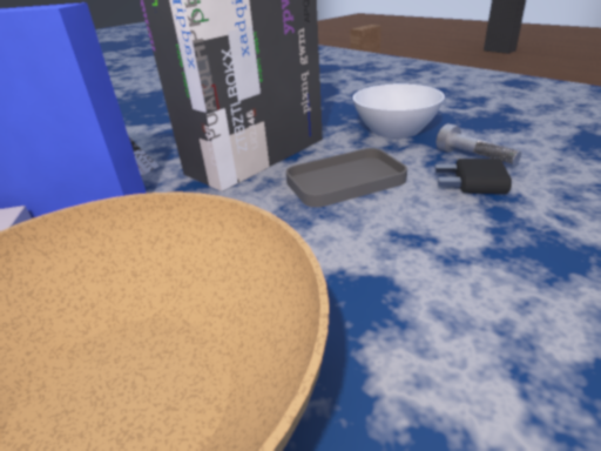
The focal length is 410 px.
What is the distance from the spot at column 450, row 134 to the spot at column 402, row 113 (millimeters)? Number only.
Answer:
45
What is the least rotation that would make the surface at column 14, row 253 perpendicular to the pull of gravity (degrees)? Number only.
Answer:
69
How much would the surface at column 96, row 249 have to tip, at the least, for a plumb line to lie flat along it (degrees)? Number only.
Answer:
37
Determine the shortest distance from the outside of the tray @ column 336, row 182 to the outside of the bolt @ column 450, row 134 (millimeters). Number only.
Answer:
48
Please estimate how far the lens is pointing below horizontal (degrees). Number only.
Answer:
33
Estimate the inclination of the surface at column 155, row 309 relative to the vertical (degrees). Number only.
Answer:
55
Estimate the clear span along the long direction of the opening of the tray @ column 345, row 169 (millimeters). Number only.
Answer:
84
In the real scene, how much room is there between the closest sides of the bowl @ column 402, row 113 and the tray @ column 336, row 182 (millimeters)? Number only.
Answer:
37
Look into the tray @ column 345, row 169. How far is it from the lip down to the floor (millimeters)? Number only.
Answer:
8
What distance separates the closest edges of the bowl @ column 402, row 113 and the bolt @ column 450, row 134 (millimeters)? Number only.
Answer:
22
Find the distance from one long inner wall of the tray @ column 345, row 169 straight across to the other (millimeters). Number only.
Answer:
52
